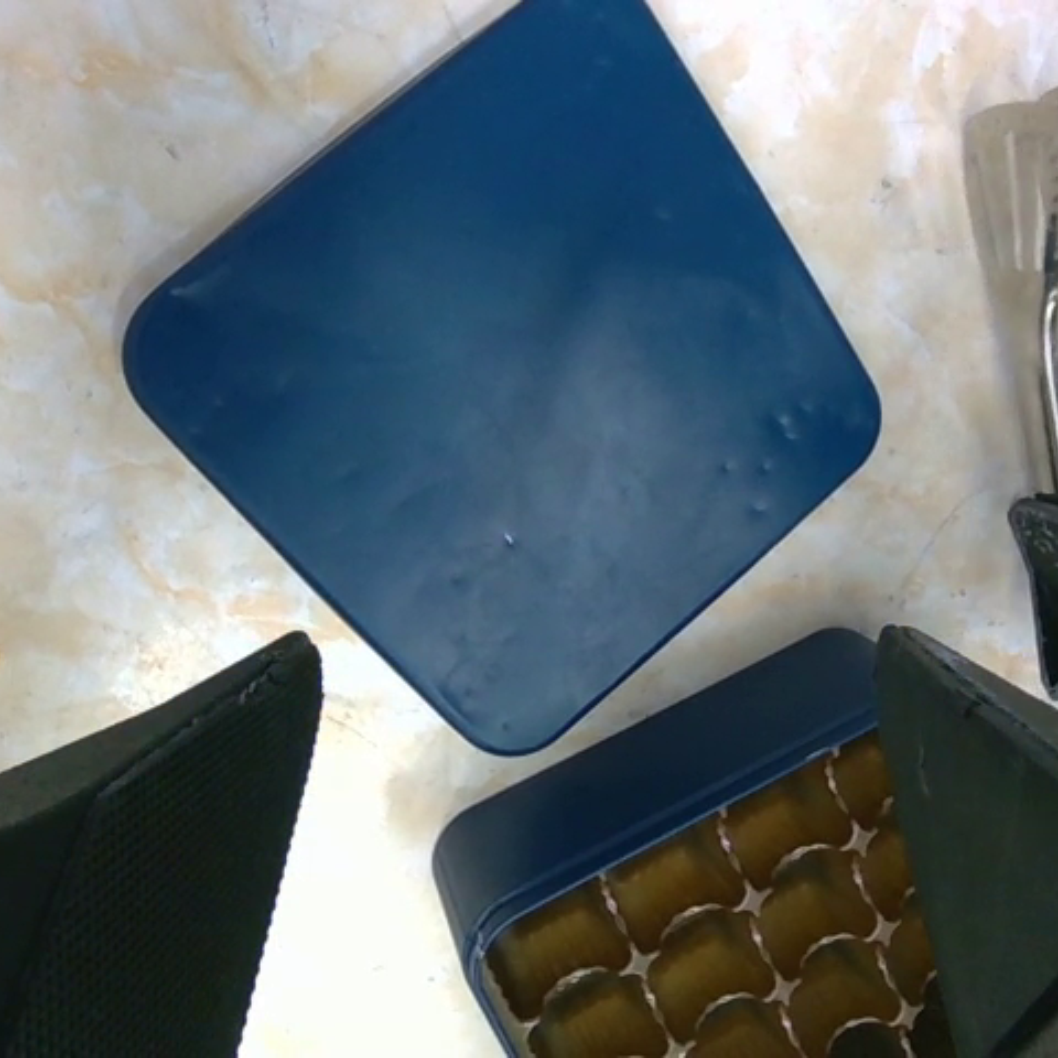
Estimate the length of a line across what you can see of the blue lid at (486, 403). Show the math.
Real size ≈ 18.5 cm
Edges: (293, 566), (753, 181)
Size in pixels = √((753 - 293)² + (566 - 181)²) = 600 px
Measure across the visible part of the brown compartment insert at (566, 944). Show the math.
Real size ≈ 3.9 cm
Edges: (498, 985), (611, 919)
Size in pixels = √((611 - 498)² + (985 - 919)²) = 131 px
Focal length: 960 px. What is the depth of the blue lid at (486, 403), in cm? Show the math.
Depth = focal length × real size / size in pixels = 960 × 18.5 / 600 = 29.6 cm
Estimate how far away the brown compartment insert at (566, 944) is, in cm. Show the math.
Depth = focal length × real size / size in pixels = 960 × 3.9 / 131 = 28.6 cm
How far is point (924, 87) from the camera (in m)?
0.322
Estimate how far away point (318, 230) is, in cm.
26.2
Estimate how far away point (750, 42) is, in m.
0.298
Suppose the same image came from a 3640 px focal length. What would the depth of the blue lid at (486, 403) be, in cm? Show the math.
Depth = focal length × real size / size in pixels = 3640 × 18.5 / 600 = 112.2 cm
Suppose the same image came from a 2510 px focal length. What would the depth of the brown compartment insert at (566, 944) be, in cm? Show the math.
Depth = focal length × real size / size in pixels = 2510 × 3.9 / 131 = 74.7 cm
